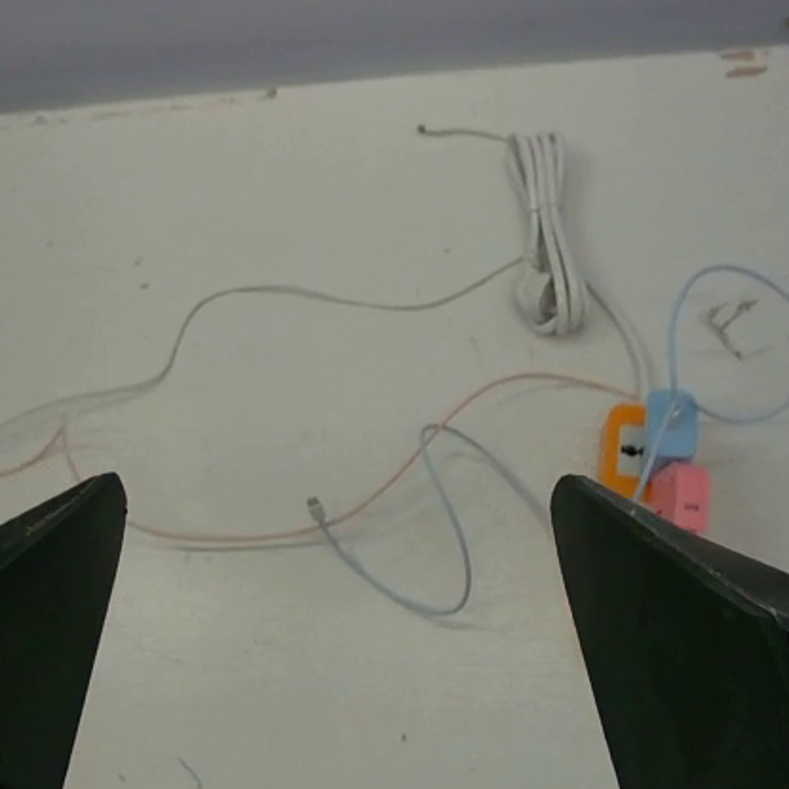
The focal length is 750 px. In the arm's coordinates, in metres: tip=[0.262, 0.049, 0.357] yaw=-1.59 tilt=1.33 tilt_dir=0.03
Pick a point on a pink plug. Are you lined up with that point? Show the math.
Pink plug: at (677, 497)
Where the gripper would land if lowered straight down: (450, 671)
Offset right in the picture ~ 0.130 m
Offset up in the picture ~ 0.077 m
Picture right, in the arm's axes = (cos(yaw), sin(yaw)) = (cos(-1.59), sin(-1.59)) = (-0.019, -1.000)
Picture up, in the arm's axes = (-sin(yaw), cos(yaw)) = (1.000, -0.019)
Move = offset right * picture right + offset up * picture up = 0.130 * (-0.019, -1.000) + 0.077 * (1.000, -0.019) = (0.075, -0.131) m
Goal = tip + move = (0.262, 0.049) + (0.075, -0.131) = (0.337, -0.082) m
Length of the move = sqrt(0.075**2 + (-0.131)**2) = 0.151 m
Lined up (within 0.02 m)? 0.151 >= 0.02, so no
